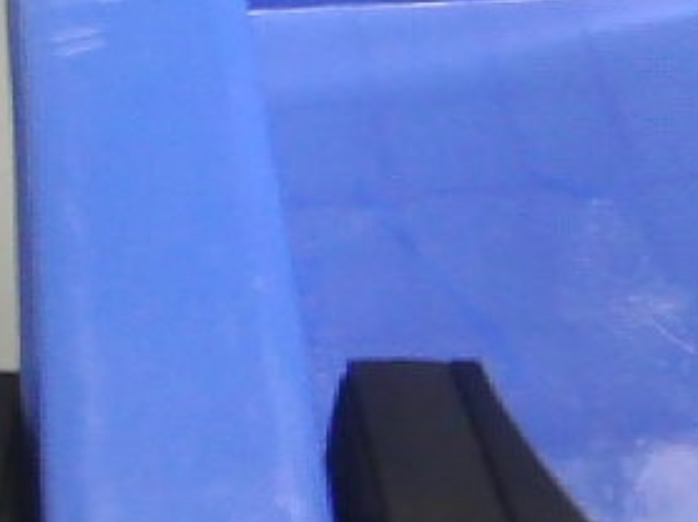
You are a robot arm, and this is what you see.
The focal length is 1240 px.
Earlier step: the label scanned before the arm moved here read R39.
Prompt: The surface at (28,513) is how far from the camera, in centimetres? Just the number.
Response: 10.1

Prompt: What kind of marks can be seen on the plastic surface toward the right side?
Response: There are pale scuffs and light scratches on it.

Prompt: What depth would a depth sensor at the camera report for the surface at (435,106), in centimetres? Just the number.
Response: 32.5

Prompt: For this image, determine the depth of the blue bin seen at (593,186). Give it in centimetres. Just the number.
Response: 32.4

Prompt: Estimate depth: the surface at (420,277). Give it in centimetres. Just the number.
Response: 30.2

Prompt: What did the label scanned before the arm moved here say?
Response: The label read R39.

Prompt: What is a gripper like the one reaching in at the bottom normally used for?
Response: Grasping and picking things up

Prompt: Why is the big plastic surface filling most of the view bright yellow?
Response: It isn't yellow; it's blue.

